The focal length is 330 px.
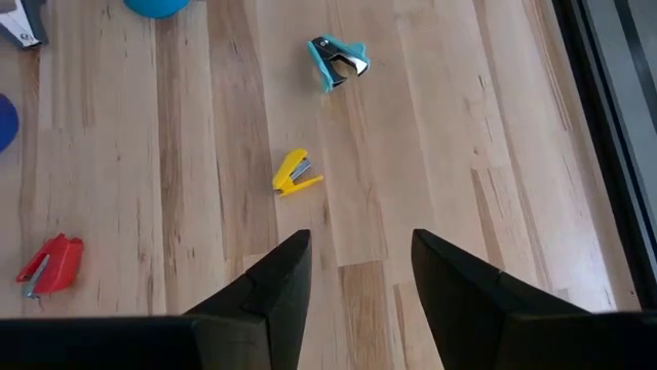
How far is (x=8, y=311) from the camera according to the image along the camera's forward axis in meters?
0.23

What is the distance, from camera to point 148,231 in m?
0.26

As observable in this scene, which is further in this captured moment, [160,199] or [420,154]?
[420,154]

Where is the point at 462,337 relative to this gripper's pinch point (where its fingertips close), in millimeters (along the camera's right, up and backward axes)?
(18, -15, 35)

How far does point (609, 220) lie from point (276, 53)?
35.3 cm

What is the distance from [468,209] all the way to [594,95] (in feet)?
0.60

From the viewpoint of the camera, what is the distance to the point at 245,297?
6.4 centimetres

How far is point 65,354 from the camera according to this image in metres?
0.04

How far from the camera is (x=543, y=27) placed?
35.3 centimetres

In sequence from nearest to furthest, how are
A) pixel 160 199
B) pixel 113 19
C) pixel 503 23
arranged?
pixel 160 199 < pixel 113 19 < pixel 503 23

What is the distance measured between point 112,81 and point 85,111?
32 mm

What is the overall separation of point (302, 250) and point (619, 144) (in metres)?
0.37

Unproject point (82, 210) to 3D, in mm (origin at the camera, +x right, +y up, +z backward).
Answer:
(-194, -19, -252)

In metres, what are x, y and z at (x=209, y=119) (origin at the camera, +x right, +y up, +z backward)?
(-0.106, 0.056, -0.281)

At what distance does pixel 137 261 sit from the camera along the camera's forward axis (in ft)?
0.82

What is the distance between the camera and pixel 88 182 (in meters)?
0.26

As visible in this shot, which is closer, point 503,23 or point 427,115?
point 427,115

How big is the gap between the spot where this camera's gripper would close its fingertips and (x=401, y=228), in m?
0.18

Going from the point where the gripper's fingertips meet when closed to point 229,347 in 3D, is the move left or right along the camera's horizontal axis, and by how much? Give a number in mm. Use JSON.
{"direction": "left", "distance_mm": 24}

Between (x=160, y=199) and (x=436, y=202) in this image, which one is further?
(x=436, y=202)

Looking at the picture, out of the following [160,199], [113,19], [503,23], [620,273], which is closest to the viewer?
[160,199]

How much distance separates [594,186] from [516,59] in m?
0.15

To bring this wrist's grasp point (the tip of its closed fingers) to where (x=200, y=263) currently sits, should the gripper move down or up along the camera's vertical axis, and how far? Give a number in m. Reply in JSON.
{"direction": "down", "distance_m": 0.042}

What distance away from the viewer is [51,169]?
0.25 m

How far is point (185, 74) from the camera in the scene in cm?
28.5

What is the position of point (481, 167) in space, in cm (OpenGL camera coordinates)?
(13.7, 1.8, -31.0)

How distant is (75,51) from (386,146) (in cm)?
27.5
